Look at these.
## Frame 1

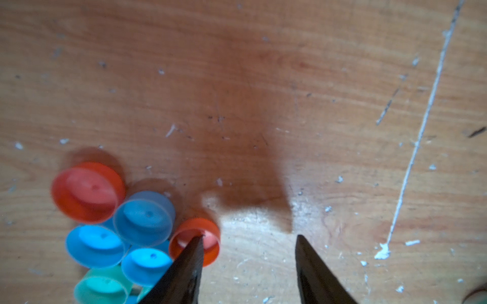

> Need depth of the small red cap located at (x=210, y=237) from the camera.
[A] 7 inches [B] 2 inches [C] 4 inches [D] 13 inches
C
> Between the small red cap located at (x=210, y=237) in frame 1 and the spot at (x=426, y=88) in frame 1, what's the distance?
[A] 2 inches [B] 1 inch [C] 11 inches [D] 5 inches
D
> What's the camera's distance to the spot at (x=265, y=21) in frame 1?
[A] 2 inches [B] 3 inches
B
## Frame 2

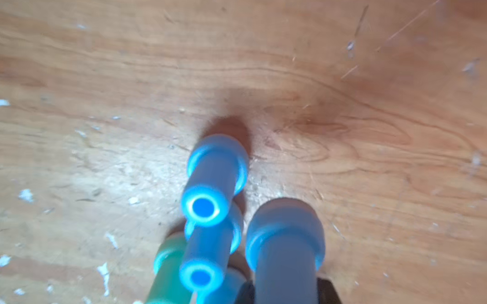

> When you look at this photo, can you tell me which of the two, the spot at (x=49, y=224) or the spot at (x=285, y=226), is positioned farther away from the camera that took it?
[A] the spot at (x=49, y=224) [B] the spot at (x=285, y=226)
A
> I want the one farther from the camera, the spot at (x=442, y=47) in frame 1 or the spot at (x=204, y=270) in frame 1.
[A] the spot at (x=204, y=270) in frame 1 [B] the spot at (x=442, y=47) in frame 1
A
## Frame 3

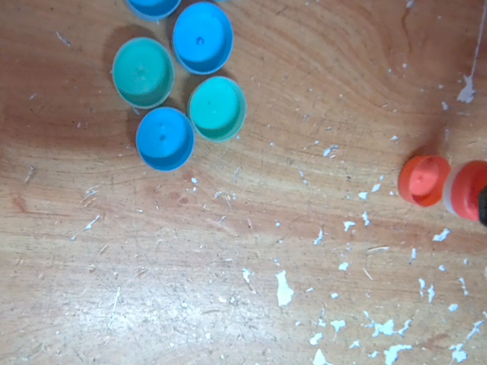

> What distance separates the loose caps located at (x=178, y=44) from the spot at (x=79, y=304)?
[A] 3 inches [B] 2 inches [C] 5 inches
C
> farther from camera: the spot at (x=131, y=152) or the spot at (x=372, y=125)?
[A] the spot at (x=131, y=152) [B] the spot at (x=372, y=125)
B
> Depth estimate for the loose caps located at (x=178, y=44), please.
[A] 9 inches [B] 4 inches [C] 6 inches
C
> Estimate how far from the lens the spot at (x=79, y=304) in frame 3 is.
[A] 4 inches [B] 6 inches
B
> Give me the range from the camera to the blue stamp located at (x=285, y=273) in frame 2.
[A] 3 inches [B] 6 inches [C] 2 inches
A
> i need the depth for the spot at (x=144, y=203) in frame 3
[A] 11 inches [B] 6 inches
B
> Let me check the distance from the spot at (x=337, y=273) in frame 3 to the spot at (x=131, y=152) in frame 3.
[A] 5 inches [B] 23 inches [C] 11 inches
A
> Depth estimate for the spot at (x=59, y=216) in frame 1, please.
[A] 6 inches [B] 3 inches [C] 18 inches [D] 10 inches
B
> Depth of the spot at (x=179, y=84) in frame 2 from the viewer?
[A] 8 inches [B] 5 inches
B
